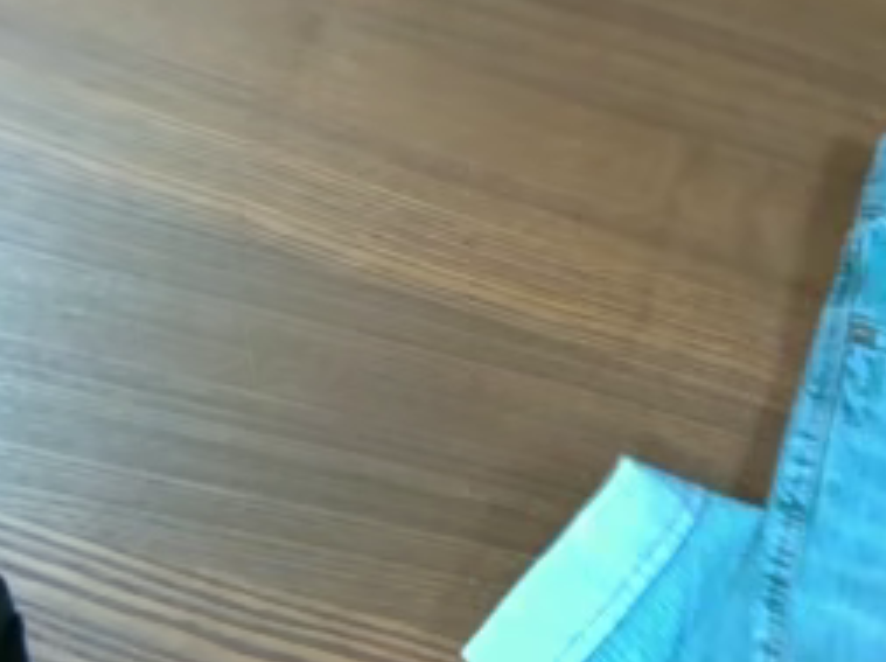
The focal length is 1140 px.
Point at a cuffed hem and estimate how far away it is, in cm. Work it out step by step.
Position in the image: (569, 600)
Endpoints: (547, 552), (622, 615)
Apparent size = sqrt((622 - 547)^2 + (615 - 552)^2) = 98 px
True size ≈ 3.4 cm
Depth = focal length * true size / apparent size = 1140 * 3.4 / 98 = 39.6 cm
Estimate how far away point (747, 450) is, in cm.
45.3
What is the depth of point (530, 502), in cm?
42.6
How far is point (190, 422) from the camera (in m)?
0.41
